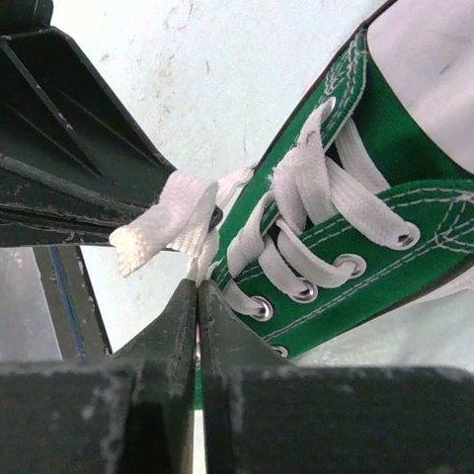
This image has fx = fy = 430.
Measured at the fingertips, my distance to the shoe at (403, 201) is 0.071 m.
